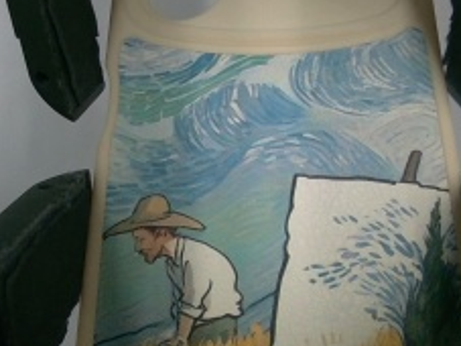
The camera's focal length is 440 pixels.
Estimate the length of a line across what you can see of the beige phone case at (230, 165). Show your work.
True span ≈ 7.2 cm
Edge pixels: (97, 166), (456, 165)
Span in the image = √((456 - 97)² + (166 - 165)²) = 359 px
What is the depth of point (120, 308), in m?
0.078
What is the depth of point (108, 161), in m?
0.088
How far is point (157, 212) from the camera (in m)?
0.083
